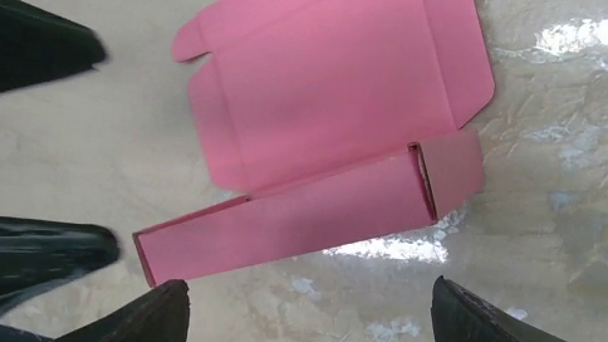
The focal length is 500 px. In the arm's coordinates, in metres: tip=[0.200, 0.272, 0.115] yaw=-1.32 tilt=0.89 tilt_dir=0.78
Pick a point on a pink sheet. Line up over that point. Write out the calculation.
Pink sheet: pixel (348, 60)
Spot straight below the gripper: (422, 244)
Error right in the image ≈ -0.036 m
Error up in the image ≈ 0.086 m
Image right, in the arm's axes = (cos(yaw), sin(yaw)) = (cos(-1.32), sin(-1.32)) = (0.248, -0.969)
Image up, in the arm's axes = (-sin(yaw), cos(yaw)) = (0.969, 0.248)
Move = error right × image right + error up × image up = -0.036 × (0.248, -0.969) + 0.086 × (0.969, 0.248) = (0.074, 0.056) m
New position = tip + move = (0.200, 0.272) + (0.074, 0.056) = (0.274, 0.328) m
Length of the move = √(0.074² + 0.056²) = 0.093 m
Lined up before moving (within 0.02 m)? 0.093 ≥ 0.02, so no
